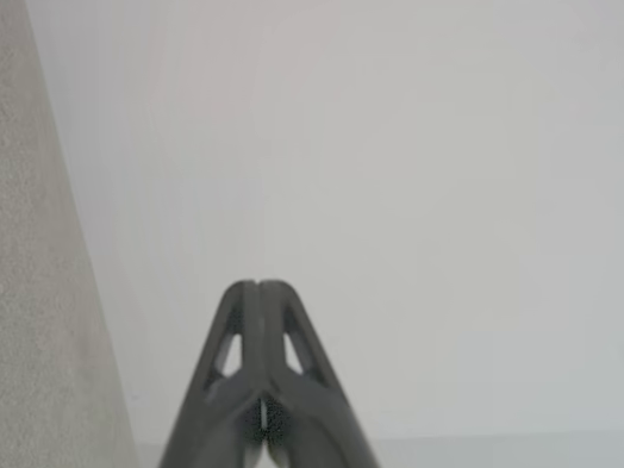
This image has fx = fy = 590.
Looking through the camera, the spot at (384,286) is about 66.4 centimetres away.
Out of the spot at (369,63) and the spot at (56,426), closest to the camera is the spot at (56,426).
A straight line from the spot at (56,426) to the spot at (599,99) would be 52.5 centimetres long.
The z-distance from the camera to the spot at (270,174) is 58.9 centimetres.
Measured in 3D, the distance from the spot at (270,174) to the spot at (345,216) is 9.2 centimetres.
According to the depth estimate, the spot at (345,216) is 61.7 centimetres from the camera.
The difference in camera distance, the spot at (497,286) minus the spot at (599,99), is 11.1 centimetres.
